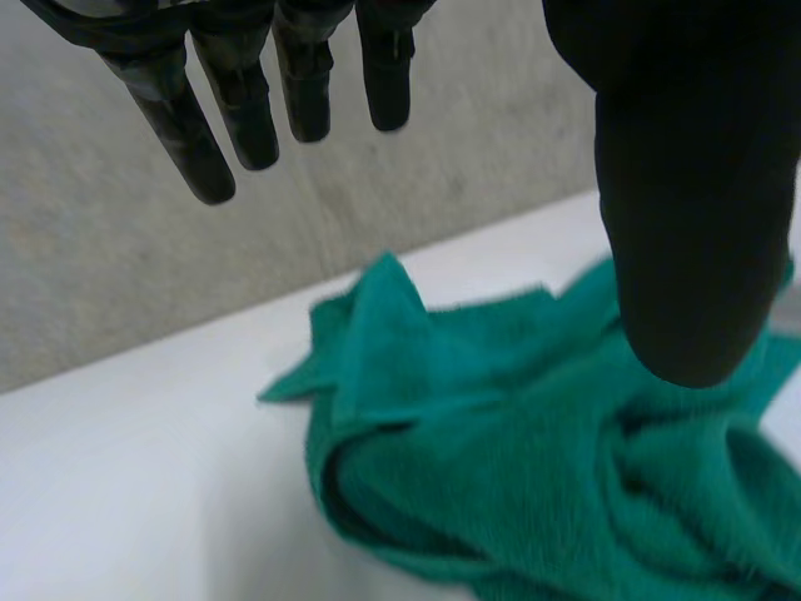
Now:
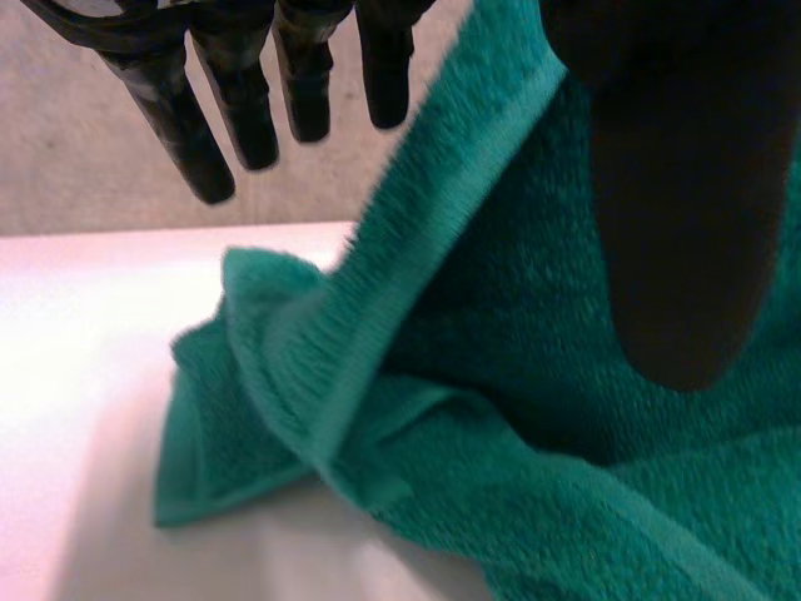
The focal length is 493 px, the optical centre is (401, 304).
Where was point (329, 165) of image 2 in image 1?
[391, 201]
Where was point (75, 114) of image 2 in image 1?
[158, 223]
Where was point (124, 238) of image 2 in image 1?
[227, 324]
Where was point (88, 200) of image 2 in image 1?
[186, 298]
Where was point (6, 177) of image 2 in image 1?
[115, 297]
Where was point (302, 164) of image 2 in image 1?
[365, 207]
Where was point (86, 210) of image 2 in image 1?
[187, 307]
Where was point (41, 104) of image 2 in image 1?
[129, 223]
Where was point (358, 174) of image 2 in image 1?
[419, 202]
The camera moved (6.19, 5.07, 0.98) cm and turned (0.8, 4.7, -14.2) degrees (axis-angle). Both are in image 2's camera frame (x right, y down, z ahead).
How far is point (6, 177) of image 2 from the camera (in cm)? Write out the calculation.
Match in image 1: (115, 297)
Lens distortion: small
Corrected for the turn = (115, 297) rotated by (-0.8, -4.7, 14.2) degrees = (69, 225)
Parallax in x = 69 - 6 = 63 px
Pixels from centre = 69 - 401 = -332 px
Depth = (focal length × move right - pixels from centre × move ahead) / parallax = (493 × 6.19 - (-332) × 0.98) / 63 = (3051.67 - (-325.36)) / 63 = 3377.03 / 63 = 53.6 cm
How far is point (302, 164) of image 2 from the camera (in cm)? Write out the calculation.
Match in image 1: (365, 207)
Lens distortion: small
Corrected for the turn = (365, 207) rotated by (-0.8, -4.7, 14.2) degrees = (349, 202)
Parallax in x = 349 - 302 = 47 px
Pixels from centre = 349 - 401 = -52 px
Depth = (focal length × move right - pixels from centre × move ahead) / parallax = (493 × 6.19 - (-52) × 0.98) / 47 = (3051.67 - (-50.96)) / 47 = 3102.63 / 47 = 66.0 cm
